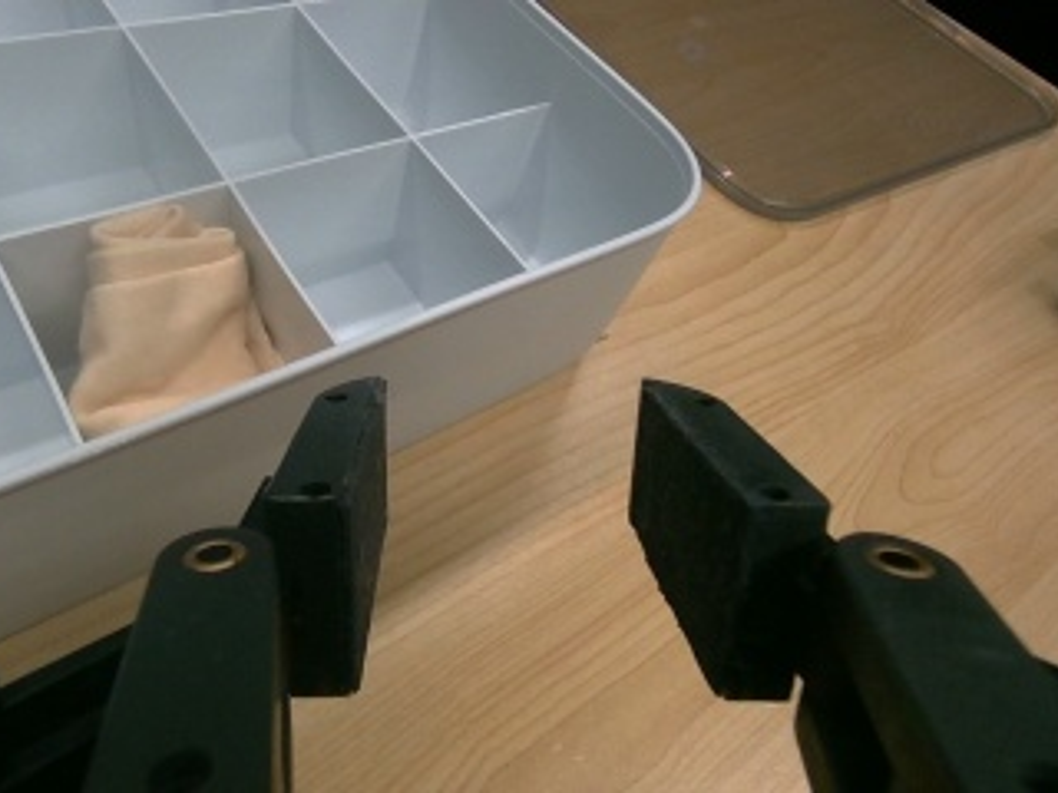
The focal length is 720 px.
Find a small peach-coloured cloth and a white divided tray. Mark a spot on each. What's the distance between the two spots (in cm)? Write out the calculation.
Small peach-coloured cloth: pixel (163, 312), depth ~ 18.0 cm
White divided tray: pixel (603, 249), depth ~ 18.0 cm
Difference in the image plane ~ 11.1 cm
Depth difference = 18.0 - 18.0 = 0.0 cm
Distance = sqrt(difference in the image plane**2 + depth difference**2) = sqrt(11.1**2 + 0.0**2) = 11.1 cm
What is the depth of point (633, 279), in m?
0.22
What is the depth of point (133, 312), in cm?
17.4
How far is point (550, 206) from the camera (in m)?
0.27
